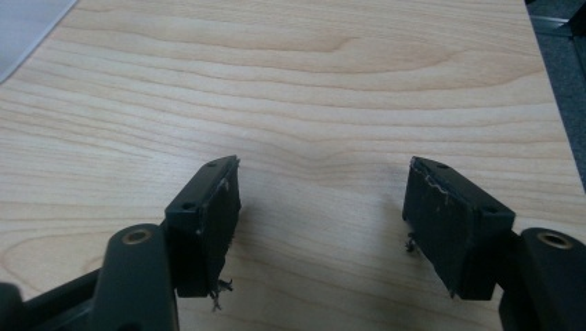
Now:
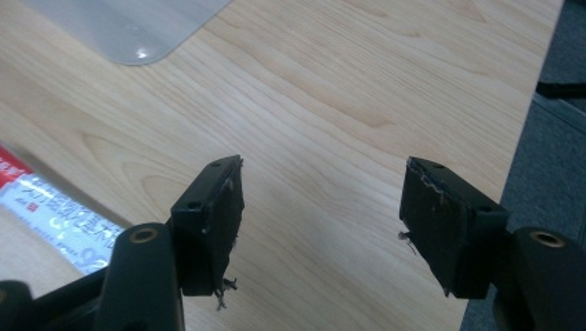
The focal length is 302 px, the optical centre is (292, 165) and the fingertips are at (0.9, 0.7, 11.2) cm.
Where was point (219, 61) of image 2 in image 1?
[91, 55]
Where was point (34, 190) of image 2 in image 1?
out of view
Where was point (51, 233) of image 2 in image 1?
out of view
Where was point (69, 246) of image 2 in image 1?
out of view
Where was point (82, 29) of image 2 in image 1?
out of view
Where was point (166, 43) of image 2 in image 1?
[9, 59]
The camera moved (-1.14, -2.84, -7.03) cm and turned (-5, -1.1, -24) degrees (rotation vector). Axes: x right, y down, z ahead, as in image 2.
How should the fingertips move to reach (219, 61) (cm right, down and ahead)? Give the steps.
Same point in image 1: (91, 55)
Lens distortion: small
With the camera's turn undone = (91, 55) rotated by (5, 1.1, 24) degrees = (159, -49)
Parallax in y = -49 - 61 = -110 px
Pixels from centre = -49 - 165 = -214 px
Depth = (focal length * move down - pixels from centre * move ahead) / parallax = (302 * (-2.84) - (-214) * (-7.03)) / (-110) = (-857.68 - 1504.42) / (-110) = -2362.1 / (-110) = 21.5 cm
Right of the camera = (x - centre x) * depth / focal length = (219 - 292) * 21.5 / 302 = -5.2 cm
Down from the camera = (y - centre y) * depth / focal length = (61 - 165) * 21.5 / 302 = -7.4 cm
Offset = (right, down, depth) - fingertips = (-5.2, -7.4, 21.5) - (0.9, 0.7, 11.2) = (-6.1, -8.1, 10.3) cm
If I closed now, would that point be between the fingertips? no
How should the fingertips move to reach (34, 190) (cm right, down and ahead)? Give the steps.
Same point in image 1: out of view, so can't triangulate
Estimated depth ≈ 14.5 cm
Right of the camera = (x - centre x) * depth / focal length = (34 - 292) * 14.5 / 302 = -12.4 cm
Down from the camera = (y - centre y) * depth / focal length = (190 - 165) * 14.5 / 302 = 1.2 cm
Offset = (right, down, depth) - fingertips = (-12.4, 1.2, 14.5) - (0.9, 0.7, 11.2) = (-13.3, 0.5, 3.3) cm
If I closed now, would that point be between the fingertips? no
